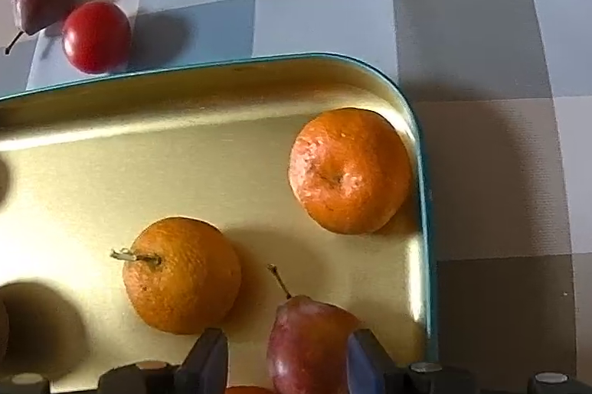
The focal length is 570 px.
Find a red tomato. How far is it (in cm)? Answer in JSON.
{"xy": [96, 34], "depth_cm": 24.6}
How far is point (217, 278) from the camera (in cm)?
19.7
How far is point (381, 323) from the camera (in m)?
0.205
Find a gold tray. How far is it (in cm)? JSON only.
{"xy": [71, 168], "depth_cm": 25.5}
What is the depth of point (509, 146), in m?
0.212
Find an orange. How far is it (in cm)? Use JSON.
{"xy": [351, 175], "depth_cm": 19.0}
